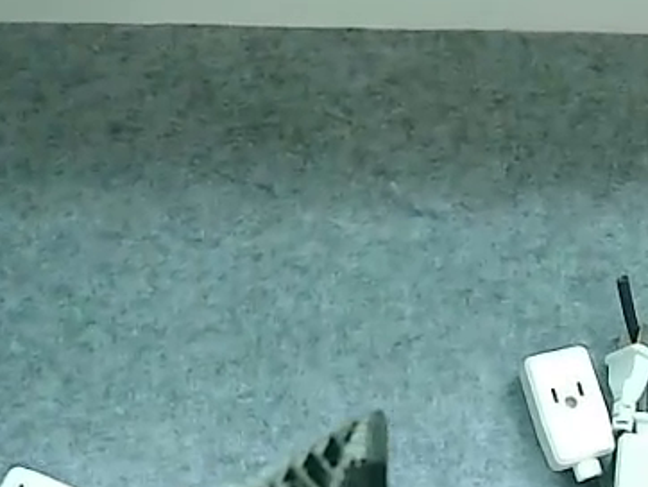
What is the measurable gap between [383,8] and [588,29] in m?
0.116

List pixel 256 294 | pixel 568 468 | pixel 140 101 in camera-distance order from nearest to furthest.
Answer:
pixel 568 468 → pixel 256 294 → pixel 140 101

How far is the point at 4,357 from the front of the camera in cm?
37.8

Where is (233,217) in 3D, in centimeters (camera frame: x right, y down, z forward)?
(-4.3, -1.2, 40.4)

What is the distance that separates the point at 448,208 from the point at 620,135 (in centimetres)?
10.5

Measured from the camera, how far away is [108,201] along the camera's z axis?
16.19 inches

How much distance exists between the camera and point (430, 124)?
1.392ft

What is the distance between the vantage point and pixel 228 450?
1.157ft

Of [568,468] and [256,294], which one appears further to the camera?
[256,294]

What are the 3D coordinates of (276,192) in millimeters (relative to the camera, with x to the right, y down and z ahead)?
(-23, -25, 410)

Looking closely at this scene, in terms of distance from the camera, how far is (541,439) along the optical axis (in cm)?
33.9

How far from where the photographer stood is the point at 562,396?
0.335 metres

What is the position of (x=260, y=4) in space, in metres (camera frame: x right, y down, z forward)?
(-0.033, -0.127, 0.447)

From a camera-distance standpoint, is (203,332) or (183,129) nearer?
(203,332)

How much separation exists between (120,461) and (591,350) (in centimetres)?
21.3

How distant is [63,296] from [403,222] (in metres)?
0.160

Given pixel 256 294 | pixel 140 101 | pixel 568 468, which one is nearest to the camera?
pixel 568 468

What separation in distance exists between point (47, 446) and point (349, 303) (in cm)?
14.1

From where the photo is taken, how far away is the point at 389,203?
40.4cm

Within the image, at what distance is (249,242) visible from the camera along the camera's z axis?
0.398 meters

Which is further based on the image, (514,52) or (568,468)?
(514,52)

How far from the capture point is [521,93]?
43.1cm

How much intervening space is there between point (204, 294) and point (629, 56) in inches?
10.44
